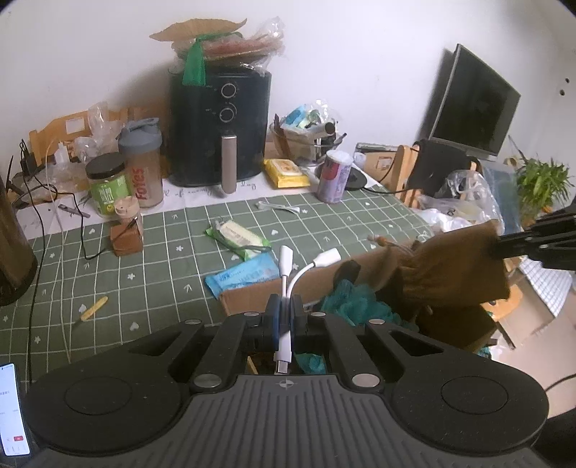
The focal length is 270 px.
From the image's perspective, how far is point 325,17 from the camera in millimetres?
710

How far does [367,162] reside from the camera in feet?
3.881

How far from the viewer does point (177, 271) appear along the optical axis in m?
0.437

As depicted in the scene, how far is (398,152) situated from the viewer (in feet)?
2.439

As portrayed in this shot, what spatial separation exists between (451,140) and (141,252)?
5.080 ft

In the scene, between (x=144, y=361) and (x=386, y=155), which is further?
(x=386, y=155)

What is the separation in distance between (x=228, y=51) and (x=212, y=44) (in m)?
0.035

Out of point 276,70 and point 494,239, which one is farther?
point 276,70

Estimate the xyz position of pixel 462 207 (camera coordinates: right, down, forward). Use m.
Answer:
(0.573, -0.108, 0.732)

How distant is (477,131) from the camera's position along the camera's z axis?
124.4cm

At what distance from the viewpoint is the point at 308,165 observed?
78.1 cm

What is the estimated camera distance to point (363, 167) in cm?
109.0

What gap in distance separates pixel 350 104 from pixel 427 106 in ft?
1.637

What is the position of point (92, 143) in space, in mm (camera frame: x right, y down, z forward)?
(-458, -229, 481)

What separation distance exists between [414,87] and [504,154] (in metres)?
1.435

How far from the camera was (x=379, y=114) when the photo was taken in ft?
3.590

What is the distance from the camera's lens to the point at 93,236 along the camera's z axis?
457 millimetres

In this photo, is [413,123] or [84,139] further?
[413,123]

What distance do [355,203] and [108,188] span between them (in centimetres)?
59.6

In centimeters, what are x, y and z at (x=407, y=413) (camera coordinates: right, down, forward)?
(2.7, 3.8, 4.6)

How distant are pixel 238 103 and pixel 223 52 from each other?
0.131 metres

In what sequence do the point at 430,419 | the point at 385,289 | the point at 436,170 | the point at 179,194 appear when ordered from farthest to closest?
1. the point at 436,170
2. the point at 179,194
3. the point at 385,289
4. the point at 430,419

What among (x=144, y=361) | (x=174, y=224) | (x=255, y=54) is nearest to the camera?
(x=144, y=361)
